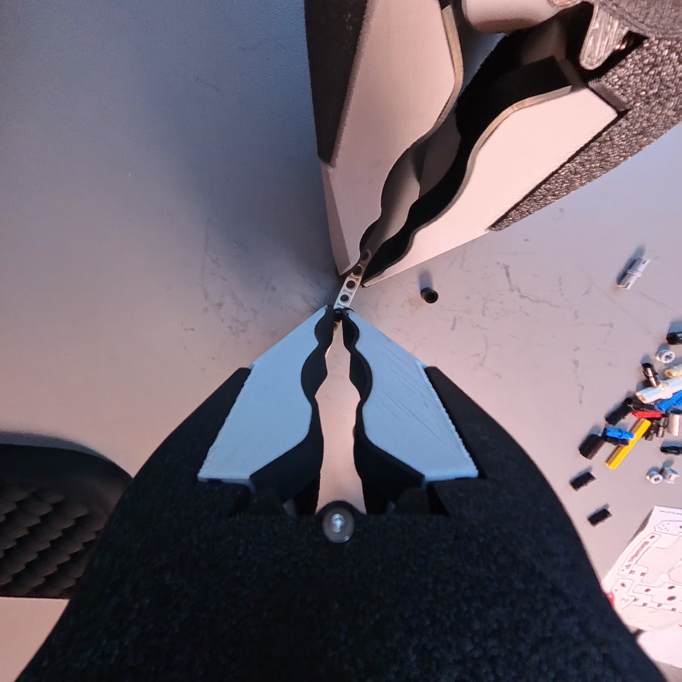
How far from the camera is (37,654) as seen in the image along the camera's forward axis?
4.1 cm

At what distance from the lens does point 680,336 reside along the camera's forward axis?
0.525ft

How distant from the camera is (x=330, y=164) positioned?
89 millimetres

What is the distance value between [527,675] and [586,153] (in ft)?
0.365

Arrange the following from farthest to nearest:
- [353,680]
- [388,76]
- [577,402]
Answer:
[577,402] > [388,76] > [353,680]

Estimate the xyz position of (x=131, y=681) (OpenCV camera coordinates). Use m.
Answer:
(-0.027, 0.043, 0.036)

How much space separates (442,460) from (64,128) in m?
0.206

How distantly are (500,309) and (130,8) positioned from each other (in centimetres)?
21.7

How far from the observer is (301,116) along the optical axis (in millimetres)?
131

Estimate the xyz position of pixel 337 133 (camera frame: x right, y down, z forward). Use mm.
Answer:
(-1, -59, 81)

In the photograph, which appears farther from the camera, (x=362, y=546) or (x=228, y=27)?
(x=228, y=27)

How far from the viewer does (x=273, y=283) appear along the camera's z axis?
15.6 centimetres

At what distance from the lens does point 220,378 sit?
0.175 meters

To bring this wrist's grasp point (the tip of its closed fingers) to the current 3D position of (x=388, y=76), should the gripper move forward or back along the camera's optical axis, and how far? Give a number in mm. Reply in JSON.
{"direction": "back", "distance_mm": 84}

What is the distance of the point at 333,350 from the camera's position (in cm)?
17.0

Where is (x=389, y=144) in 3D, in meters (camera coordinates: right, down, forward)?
(0.014, -0.056, 0.082)

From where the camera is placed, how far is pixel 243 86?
0.127 meters

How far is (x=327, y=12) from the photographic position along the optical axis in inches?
2.37

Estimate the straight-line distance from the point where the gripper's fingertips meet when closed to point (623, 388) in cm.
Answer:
18.3

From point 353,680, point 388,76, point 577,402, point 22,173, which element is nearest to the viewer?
point 353,680

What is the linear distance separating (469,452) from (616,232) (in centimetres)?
16.0

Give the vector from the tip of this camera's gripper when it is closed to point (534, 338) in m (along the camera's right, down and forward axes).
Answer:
(0.113, 0.013, 0.014)

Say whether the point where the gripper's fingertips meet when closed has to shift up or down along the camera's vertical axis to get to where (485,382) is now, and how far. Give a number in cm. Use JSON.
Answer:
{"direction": "down", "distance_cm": 4.0}

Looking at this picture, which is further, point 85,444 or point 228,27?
point 85,444

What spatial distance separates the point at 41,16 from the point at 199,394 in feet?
0.594

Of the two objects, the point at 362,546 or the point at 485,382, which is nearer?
the point at 362,546

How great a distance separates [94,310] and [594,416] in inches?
12.20
